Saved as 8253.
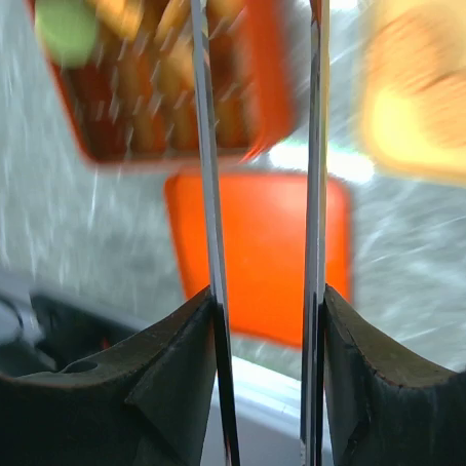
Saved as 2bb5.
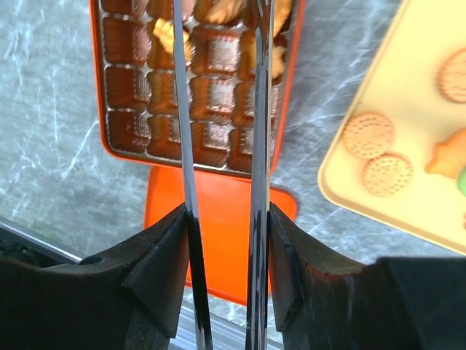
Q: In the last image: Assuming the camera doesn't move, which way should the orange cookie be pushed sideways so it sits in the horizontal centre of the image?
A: left
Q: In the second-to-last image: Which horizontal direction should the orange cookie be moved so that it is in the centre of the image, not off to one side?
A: left
